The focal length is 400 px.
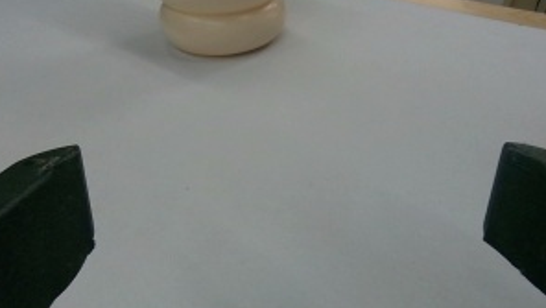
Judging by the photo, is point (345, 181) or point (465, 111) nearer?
point (345, 181)

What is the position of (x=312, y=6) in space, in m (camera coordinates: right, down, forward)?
(0.038, -0.143, 0.393)

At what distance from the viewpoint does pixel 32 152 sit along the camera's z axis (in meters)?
0.222

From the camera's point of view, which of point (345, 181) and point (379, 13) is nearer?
point (345, 181)

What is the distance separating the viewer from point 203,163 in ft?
0.698

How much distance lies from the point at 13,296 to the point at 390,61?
283mm

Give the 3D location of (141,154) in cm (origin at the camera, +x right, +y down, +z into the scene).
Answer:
(-7.3, 0.0, 22.0)

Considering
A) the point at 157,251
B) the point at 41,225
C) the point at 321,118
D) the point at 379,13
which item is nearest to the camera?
the point at 41,225

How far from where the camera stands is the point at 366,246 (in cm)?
16.8

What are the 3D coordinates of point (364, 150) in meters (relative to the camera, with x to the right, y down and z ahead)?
(0.049, -0.002, 0.218)

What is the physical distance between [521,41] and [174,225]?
0.301 metres

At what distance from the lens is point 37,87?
28.2 cm

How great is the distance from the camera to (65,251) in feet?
0.257

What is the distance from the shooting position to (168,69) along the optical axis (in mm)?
298

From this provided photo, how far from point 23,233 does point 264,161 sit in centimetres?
15.3

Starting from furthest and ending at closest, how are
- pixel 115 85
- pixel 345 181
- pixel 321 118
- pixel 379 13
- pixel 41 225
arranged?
pixel 379 13 > pixel 115 85 > pixel 321 118 > pixel 345 181 > pixel 41 225

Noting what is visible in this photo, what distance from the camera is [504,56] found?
0.300m

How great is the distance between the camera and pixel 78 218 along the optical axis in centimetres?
8.3

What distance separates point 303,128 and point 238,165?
4.8 centimetres

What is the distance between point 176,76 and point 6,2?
0.938 ft

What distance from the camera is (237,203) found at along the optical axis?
18.9 centimetres

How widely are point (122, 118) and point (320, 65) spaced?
14.4cm
